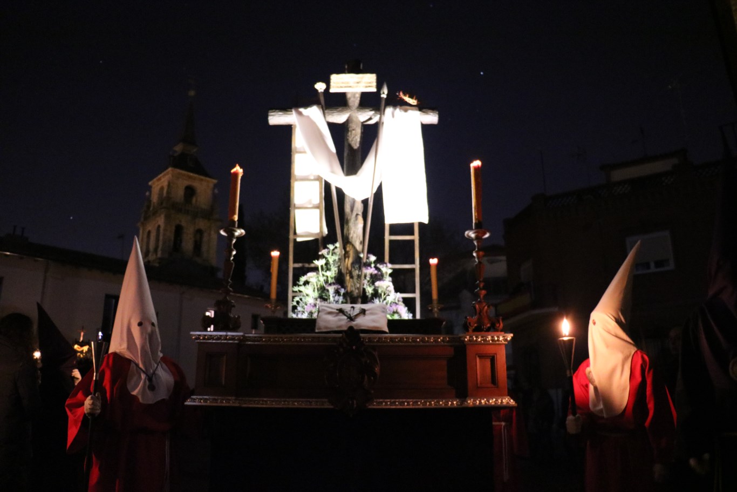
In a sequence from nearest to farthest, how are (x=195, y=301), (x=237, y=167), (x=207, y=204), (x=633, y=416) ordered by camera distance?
(x=633, y=416) → (x=237, y=167) → (x=195, y=301) → (x=207, y=204)

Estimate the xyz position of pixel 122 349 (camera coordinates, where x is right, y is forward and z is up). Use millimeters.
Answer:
(-1818, 4094, -762)

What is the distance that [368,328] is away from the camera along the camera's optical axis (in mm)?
4336

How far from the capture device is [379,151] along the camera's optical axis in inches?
248

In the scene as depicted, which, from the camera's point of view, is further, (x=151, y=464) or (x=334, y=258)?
(x=334, y=258)

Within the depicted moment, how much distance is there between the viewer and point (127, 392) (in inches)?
160

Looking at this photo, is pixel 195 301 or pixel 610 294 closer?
pixel 610 294

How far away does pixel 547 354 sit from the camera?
2036 cm

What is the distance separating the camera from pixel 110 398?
4004 mm

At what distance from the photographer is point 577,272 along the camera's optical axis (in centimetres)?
1970

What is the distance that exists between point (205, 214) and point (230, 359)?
48.4 meters

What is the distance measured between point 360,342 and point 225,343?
97 centimetres

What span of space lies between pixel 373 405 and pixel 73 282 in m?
20.3

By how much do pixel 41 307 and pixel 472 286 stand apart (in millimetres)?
29519

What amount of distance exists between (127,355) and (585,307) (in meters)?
17.8

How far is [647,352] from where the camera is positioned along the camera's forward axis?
1658 centimetres

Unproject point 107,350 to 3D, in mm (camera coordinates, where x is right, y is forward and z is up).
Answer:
(-2541, 5391, -1014)

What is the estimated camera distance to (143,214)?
5103 cm

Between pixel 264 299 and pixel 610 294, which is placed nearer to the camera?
pixel 610 294

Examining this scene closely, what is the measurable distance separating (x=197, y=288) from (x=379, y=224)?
9413 mm

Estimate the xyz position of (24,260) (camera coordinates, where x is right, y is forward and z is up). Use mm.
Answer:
(-12118, 19500, -513)

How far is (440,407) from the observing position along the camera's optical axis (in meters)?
3.91

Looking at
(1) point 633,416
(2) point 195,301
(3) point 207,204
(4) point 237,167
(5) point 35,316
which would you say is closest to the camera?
(1) point 633,416
